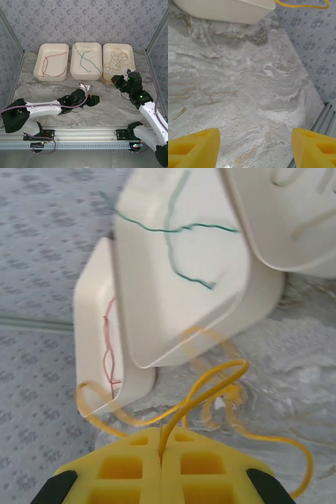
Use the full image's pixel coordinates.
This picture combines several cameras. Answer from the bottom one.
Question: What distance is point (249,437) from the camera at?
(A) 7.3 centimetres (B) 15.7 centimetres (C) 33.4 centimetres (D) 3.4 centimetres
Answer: C

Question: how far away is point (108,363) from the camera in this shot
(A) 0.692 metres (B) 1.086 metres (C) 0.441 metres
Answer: A

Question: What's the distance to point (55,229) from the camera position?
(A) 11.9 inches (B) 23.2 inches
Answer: B

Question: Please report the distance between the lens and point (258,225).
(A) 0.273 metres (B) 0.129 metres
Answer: A

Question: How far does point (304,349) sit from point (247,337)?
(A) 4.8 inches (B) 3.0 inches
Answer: B

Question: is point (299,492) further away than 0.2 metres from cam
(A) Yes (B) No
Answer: A

